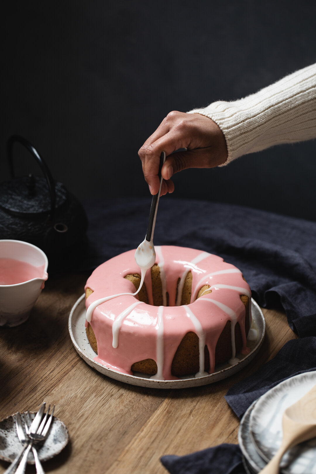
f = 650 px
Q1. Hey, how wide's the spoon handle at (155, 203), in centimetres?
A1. ~0.8 centimetres

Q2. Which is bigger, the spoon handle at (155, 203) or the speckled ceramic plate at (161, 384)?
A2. the speckled ceramic plate

